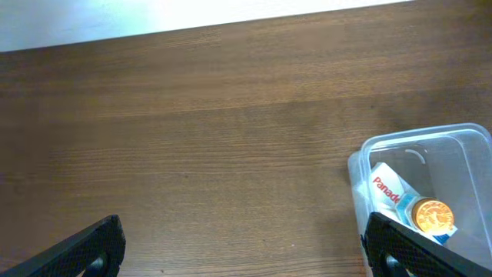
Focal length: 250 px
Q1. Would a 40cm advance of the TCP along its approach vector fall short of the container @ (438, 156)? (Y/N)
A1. N

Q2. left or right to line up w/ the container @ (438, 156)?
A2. right

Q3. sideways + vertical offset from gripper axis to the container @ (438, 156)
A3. right by 27.4cm / down by 10.5cm

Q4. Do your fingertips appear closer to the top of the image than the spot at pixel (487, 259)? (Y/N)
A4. Y

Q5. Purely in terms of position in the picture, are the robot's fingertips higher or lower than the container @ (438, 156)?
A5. lower

